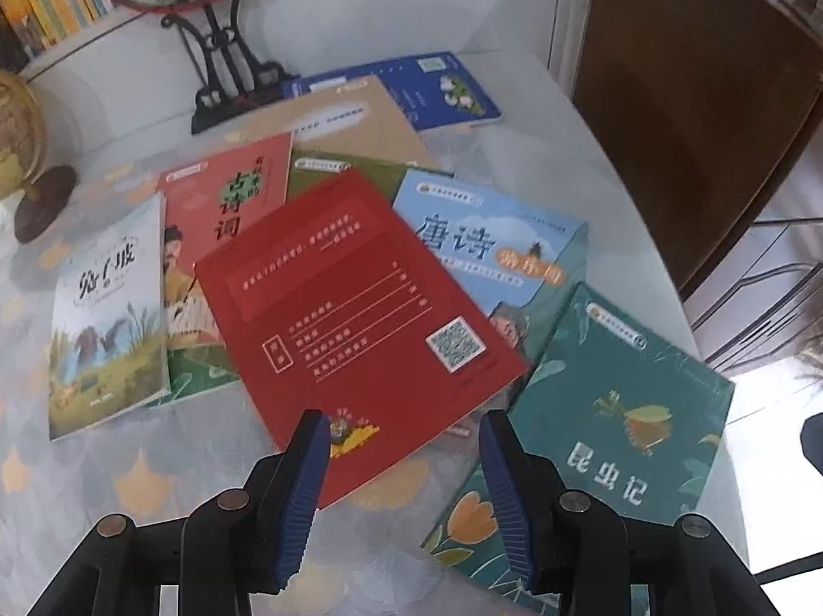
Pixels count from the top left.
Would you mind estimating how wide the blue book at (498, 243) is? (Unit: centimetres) roughly 13.1 centimetres
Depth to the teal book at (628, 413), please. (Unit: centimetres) 25.9 centimetres.
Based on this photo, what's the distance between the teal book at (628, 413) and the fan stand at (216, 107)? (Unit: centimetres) Best guess: 55.3 centimetres.
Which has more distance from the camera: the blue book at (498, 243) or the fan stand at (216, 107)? The fan stand, by depth.
